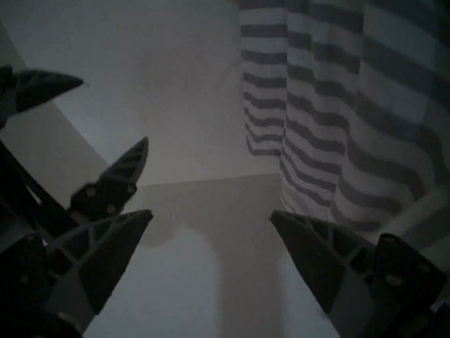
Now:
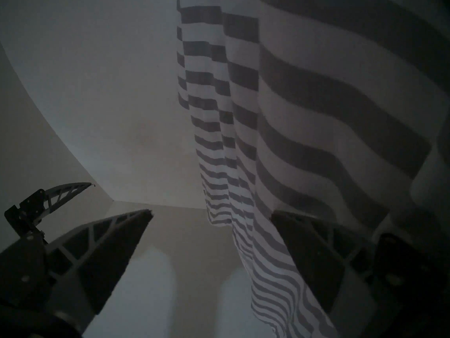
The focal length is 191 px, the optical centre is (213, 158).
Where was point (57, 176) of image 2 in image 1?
[62, 155]
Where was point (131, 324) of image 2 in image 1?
[171, 327]
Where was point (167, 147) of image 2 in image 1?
[190, 90]
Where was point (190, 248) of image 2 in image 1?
[232, 222]
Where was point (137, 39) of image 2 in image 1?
out of view
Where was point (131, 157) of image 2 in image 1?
[148, 117]
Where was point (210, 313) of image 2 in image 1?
[274, 297]
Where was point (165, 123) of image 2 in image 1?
[187, 52]
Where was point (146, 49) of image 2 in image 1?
out of view
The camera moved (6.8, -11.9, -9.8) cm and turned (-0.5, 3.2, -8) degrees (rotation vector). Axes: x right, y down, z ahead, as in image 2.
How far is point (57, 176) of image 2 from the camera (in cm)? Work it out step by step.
Same point in image 1: (62, 155)
Lens distortion: too large to triangulate
Estimated depth ≈ 51.5 cm
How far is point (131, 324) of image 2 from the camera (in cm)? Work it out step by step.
Same point in image 1: (171, 327)
Lens distortion: too large to triangulate
Estimated depth ≈ 43.4 cm
